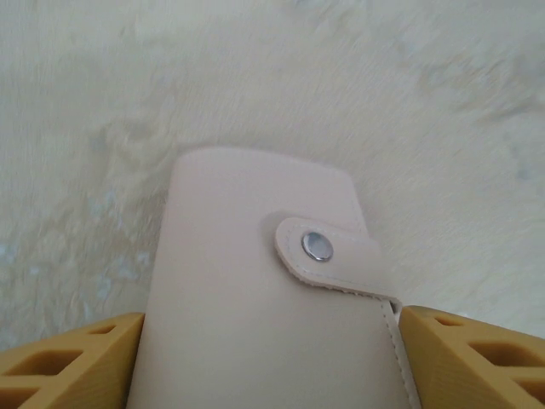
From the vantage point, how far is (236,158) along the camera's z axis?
0.381 ft

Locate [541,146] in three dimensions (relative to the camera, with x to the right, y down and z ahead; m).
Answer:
(0.137, -0.028, 0.165)

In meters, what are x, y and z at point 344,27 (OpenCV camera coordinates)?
(0.040, -0.093, 0.176)

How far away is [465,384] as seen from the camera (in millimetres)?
61

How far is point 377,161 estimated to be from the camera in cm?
16.1

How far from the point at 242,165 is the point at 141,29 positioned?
4.45 inches

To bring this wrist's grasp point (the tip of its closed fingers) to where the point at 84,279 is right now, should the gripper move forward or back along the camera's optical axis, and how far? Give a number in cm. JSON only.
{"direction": "forward", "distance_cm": 5.1}

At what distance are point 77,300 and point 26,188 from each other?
0.058 meters

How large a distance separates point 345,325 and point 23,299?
5.44 inches

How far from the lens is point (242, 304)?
84mm

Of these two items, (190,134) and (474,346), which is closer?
(474,346)

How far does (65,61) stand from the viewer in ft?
0.548

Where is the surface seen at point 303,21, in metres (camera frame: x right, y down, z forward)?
(0.018, -0.097, 0.176)

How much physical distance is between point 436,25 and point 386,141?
76 mm

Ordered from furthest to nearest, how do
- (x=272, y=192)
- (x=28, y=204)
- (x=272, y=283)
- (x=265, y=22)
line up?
(x=265, y=22), (x=28, y=204), (x=272, y=192), (x=272, y=283)

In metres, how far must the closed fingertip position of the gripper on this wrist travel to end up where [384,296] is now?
0.034

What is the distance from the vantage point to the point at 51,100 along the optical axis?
6.39 inches

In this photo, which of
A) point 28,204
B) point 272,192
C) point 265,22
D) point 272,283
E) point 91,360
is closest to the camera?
point 91,360

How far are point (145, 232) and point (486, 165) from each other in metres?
0.167

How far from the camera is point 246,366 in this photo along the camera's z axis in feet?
0.251

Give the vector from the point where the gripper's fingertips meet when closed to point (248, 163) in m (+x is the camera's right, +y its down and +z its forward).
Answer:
(-0.008, -0.048, 0.023)

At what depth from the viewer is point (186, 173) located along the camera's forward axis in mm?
111

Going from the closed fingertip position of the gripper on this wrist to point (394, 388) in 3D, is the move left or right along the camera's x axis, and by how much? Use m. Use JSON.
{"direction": "right", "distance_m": 0.030}

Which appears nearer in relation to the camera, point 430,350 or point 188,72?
point 430,350

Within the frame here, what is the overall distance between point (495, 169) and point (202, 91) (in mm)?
150

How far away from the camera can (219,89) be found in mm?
166

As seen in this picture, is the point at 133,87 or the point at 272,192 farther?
the point at 133,87
